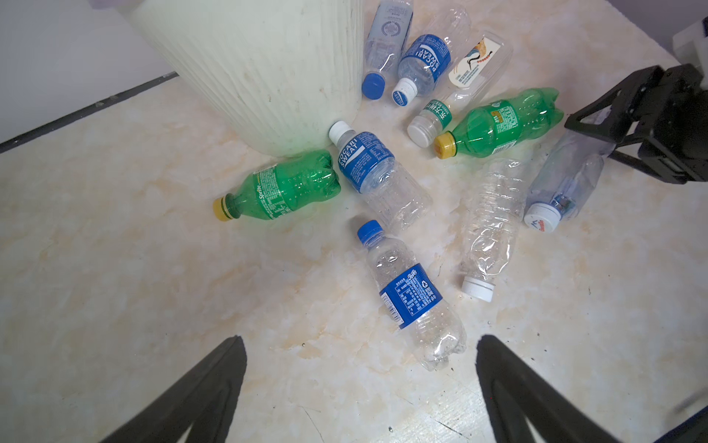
**longest dimension the green bottle @ (512, 120)
Use a full sentence.**
The longest measurement of the green bottle @ (512, 120) is around 15.5 cm.

**Jaw opening for the green bottle @ (512, 120)? Tell me briefly.**
The breadth of the green bottle @ (512, 120) is about 5.6 cm.

**Could you estimate how far the green bottle @ (512, 120) is from the camera? Use a full sentence.**
The photo places the green bottle @ (512, 120) at a depth of 30.3 cm.

**Depth to the blue cap @ (374, 82), please. Use a full sentence.**
The blue cap @ (374, 82) lies at roughly 35.9 cm from the camera.

